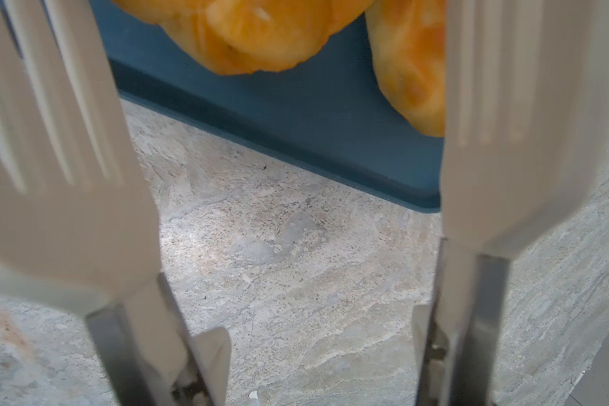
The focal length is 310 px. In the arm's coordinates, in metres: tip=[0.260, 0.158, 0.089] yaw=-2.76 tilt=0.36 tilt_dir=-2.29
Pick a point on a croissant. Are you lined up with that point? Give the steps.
Croissant: at (407, 14)
Going straight down, the gripper lands at: (261, 245)
Offset right in the image: about 0.053 m
Offset up in the image: about 0.100 m
Image right, in the arm's axes = (cos(yaw), sin(yaw)) = (cos(-2.76), sin(-2.76)) = (-0.928, -0.372)
Image up, in the arm's axes = (-sin(yaw), cos(yaw)) = (0.372, -0.928)
Move = offset right * image right + offset up * image up = 0.053 * (-0.928, -0.372) + 0.100 * (0.372, -0.928) = (-0.012, -0.113) m
Target = tip + move = (0.260, 0.158) + (-0.012, -0.113) = (0.248, 0.045) m
Length of the move = sqrt((-0.012)^2 + (-0.113)^2) = 0.114 m
Lined up (within 0.02 m)? 0.114 >= 0.02, so no
